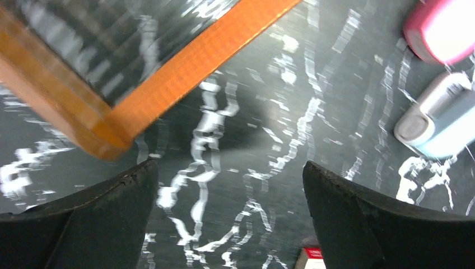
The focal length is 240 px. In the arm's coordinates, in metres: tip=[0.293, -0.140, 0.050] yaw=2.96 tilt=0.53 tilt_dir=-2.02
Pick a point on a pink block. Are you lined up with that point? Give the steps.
Pink block: pixel (439, 31)
Going straight down, the gripper lands at: (222, 143)
Offset right in the image ~ 0.137 m
Offset up in the image ~ 0.078 m
Image right, in the arm's axes = (cos(yaw), sin(yaw)) = (cos(2.96), sin(2.96)) = (-0.984, 0.181)
Image up, in the arm's axes = (-sin(yaw), cos(yaw)) = (-0.181, -0.984)
Move = offset right * image right + offset up * image up = 0.137 * (-0.984, 0.181) + 0.078 * (-0.181, -0.984) = (-0.149, -0.052) m
Goal = tip + move = (0.293, -0.140) + (-0.149, -0.052) = (0.144, -0.192) m
Length of the move = sqrt((-0.149)**2 + (-0.052)**2) = 0.158 m
Lined up (within 0.02 m)? 0.158 >= 0.02, so no
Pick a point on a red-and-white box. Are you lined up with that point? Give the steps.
Red-and-white box: pixel (311, 258)
Going straight down, the gripper lands at: (222, 143)
Offset right in the image ~ 0.081 m
Offset up in the image ~ -0.118 m
Image right, in the arm's axes = (cos(yaw), sin(yaw)) = (cos(2.96), sin(2.96)) = (-0.984, 0.181)
Image up, in the arm's axes = (-sin(yaw), cos(yaw)) = (-0.181, -0.984)
Move = offset right * image right + offset up * image up = 0.081 * (-0.984, 0.181) + (-0.118) * (-0.181, -0.984) = (-0.058, 0.131) m
Goal = tip + move = (0.293, -0.140) + (-0.058, 0.131) = (0.235, -0.009) m
Length of the move = sqrt((-0.058)**2 + 0.131**2) = 0.143 m
Lined up (within 0.02 m)? 0.143 >= 0.02, so no
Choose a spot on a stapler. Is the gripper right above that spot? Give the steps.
Stapler: pixel (432, 130)
Going straight down, the gripper lands at: (222, 143)
Offset right in the image ~ 0.149 m
Offset up in the image ~ 0.013 m
Image right, in the arm's axes = (cos(yaw), sin(yaw)) = (cos(2.96), sin(2.96)) = (-0.984, 0.181)
Image up, in the arm's axes = (-sin(yaw), cos(yaw)) = (-0.181, -0.984)
Move = offset right * image right + offset up * image up = 0.149 * (-0.984, 0.181) + 0.013 * (-0.181, -0.984) = (-0.149, 0.014) m
Goal = tip + move = (0.293, -0.140) + (-0.149, 0.014) = (0.144, -0.126) m
Length of the move = sqrt((-0.149)**2 + 0.014**2) = 0.150 m
Lined up (within 0.02 m)? 0.150 >= 0.02, so no
